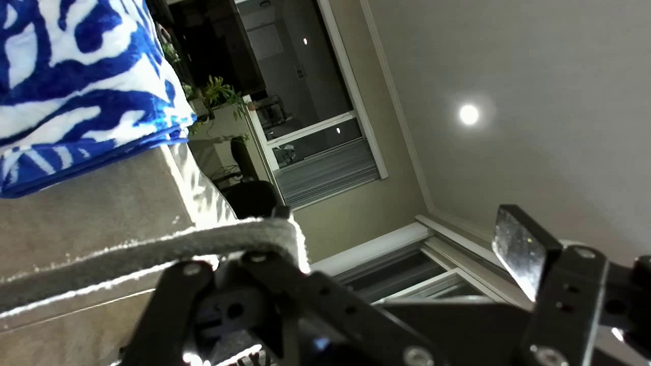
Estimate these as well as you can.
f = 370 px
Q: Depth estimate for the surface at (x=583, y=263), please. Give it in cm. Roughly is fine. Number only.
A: 11
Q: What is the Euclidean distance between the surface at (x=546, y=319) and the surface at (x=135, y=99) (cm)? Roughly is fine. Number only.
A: 89
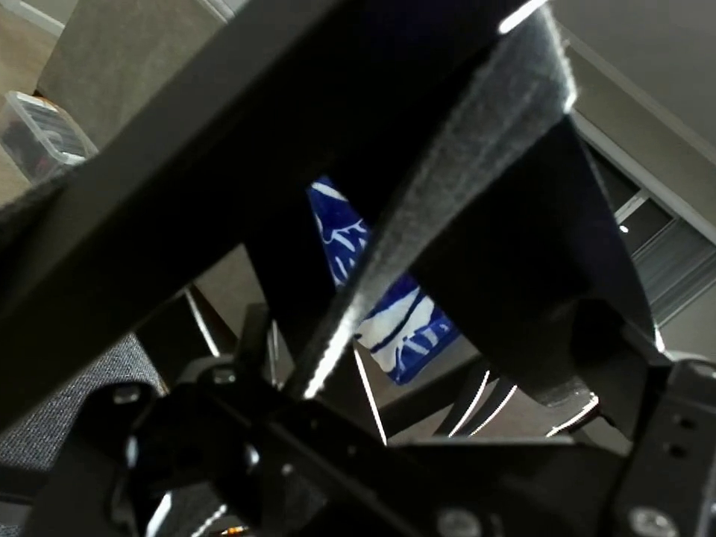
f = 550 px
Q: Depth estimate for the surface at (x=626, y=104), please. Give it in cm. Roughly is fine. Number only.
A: 410
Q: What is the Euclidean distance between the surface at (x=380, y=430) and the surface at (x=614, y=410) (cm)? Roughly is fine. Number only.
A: 9
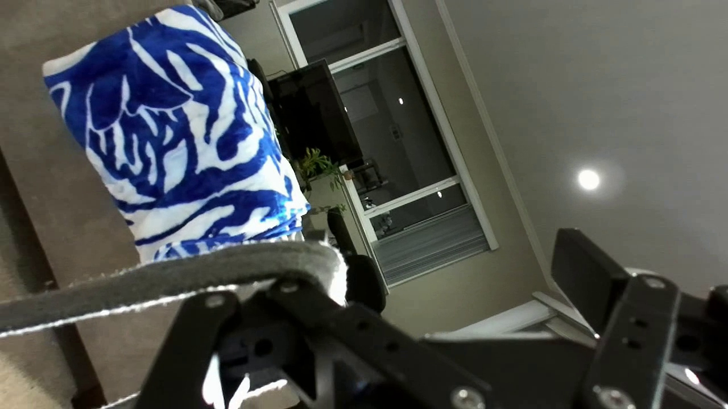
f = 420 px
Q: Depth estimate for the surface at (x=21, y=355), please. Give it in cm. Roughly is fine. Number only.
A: 109
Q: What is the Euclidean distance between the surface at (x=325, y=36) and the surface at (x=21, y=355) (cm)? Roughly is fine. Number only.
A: 379
